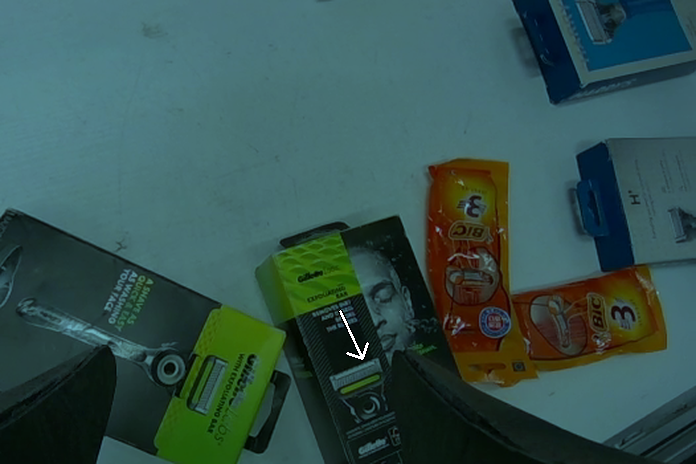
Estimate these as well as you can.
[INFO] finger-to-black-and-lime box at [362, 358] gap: 19.6 centimeters
